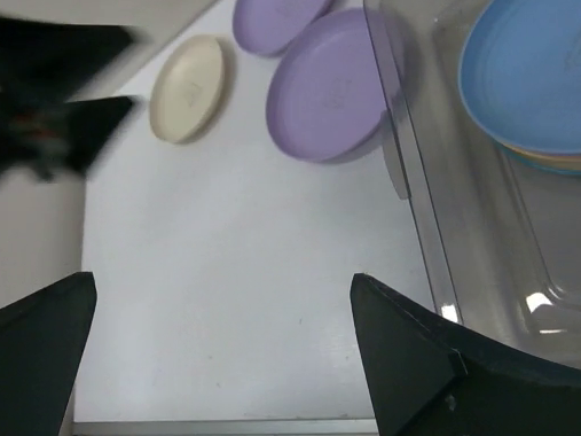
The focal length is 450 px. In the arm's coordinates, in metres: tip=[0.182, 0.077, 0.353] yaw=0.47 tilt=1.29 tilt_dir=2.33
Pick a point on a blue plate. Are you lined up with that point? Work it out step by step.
Blue plate: at (527, 63)
Going straight down, the gripper lands at: (519, 333)
Error right in the picture: about 0.054 m
Error up in the picture: about 0.216 m
Picture right, in the arm's axes = (cos(yaw), sin(yaw)) = (cos(0.47), sin(0.47)) = (0.892, 0.453)
Picture up, in the arm's axes = (-sin(yaw), cos(yaw)) = (-0.453, 0.892)
Move = error right * picture right + error up * picture up = 0.054 * (0.892, 0.453) + 0.216 * (-0.453, 0.892) = (-0.050, 0.217) m
Goal = tip + move = (0.182, 0.077) + (-0.050, 0.217) = (0.132, 0.294) m
Distance to move = sqrt((-0.050)^2 + 0.217^2) = 0.223 m
Lined up (within 0.02 m)? 0.223 >= 0.02, so no
